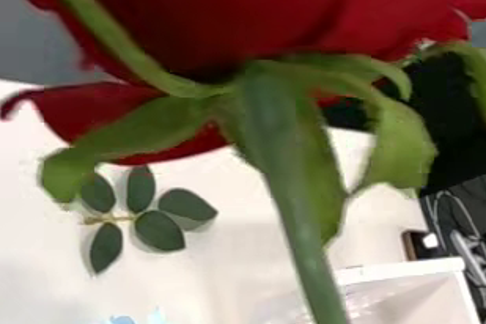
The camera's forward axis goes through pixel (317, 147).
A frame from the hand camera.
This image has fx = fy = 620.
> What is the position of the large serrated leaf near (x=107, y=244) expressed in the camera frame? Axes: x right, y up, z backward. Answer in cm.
(-17.9, -8.2, -52.5)
